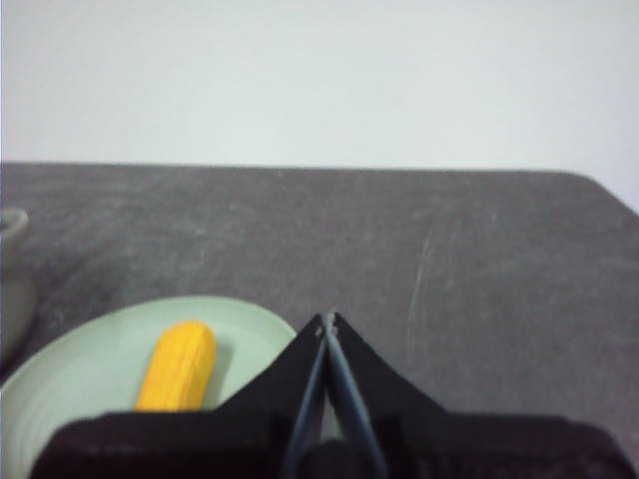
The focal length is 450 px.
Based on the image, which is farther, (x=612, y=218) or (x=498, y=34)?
(x=498, y=34)

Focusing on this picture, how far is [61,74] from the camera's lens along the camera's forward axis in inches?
30.22

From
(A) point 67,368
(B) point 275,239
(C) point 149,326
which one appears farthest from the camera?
(B) point 275,239

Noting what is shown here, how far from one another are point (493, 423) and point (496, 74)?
28.97 inches

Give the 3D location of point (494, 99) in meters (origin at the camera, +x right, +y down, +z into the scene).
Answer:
(0.264, -0.220, 0.714)

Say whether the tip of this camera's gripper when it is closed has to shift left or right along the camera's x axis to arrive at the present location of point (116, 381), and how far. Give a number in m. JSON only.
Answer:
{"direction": "left", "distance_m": 0.152}

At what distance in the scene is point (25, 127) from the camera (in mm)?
820

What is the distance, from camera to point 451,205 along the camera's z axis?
2.066 feet

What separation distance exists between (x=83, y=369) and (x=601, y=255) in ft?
1.665

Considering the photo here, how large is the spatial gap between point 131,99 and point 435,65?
510mm

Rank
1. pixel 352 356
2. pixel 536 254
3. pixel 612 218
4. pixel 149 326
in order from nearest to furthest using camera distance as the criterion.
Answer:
pixel 352 356 → pixel 149 326 → pixel 536 254 → pixel 612 218

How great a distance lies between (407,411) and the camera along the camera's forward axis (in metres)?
0.079

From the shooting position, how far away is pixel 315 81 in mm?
730

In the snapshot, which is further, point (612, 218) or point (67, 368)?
point (612, 218)

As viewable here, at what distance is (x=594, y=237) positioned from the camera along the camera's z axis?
0.533m

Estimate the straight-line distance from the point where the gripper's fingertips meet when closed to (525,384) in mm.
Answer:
250

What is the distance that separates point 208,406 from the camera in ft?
1.004

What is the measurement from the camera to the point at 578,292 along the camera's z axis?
1.405ft

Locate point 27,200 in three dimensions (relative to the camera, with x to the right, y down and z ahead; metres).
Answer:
(-0.444, -0.057, 0.669)

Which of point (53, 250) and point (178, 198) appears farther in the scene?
point (178, 198)

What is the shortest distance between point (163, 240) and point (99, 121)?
15.35 inches

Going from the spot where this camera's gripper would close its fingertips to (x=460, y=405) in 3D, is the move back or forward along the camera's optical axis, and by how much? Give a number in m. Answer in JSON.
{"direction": "forward", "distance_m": 0.174}

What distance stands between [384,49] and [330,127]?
148 millimetres

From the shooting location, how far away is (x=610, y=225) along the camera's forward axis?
0.562m

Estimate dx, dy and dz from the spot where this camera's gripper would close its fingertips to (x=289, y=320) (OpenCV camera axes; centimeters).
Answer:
(-3.4, 4.7, 26.3)

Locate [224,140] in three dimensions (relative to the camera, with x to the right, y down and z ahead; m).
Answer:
(-0.182, -0.173, 0.792)

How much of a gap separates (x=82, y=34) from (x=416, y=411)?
85.6 cm
